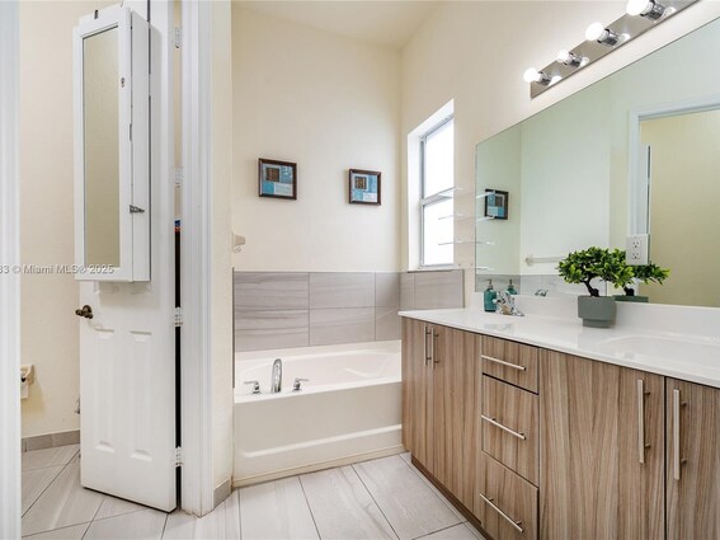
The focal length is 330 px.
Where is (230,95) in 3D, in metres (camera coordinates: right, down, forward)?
(-0.65, -0.87, 1.64)

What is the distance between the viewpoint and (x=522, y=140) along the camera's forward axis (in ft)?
5.94

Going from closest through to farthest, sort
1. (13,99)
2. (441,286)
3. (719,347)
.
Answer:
(13,99) < (719,347) < (441,286)

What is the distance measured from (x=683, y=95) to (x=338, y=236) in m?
2.13

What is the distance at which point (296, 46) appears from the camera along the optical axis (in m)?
2.67

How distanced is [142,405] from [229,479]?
0.54 metres

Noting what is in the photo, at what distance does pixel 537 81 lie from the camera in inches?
66.3

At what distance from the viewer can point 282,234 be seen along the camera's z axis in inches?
104

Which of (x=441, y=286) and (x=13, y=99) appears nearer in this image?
(x=13, y=99)

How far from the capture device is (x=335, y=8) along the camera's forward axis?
2489 mm

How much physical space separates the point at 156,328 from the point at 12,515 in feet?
2.78

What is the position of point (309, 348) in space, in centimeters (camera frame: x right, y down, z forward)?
(-41, 64, 265)

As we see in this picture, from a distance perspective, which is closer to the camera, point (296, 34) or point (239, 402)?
point (239, 402)

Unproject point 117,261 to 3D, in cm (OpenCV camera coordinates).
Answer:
(-107, -4, 145)

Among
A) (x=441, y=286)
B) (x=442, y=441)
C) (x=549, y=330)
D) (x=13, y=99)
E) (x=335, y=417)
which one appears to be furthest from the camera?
(x=441, y=286)

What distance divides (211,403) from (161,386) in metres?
0.23

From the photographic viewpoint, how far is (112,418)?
1521 mm

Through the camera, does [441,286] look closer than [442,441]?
No

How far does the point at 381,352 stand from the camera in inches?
108

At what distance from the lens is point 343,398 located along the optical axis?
1.84 metres

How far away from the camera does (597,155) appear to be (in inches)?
57.5

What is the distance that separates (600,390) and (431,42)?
2.68 m

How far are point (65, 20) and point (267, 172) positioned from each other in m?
1.40
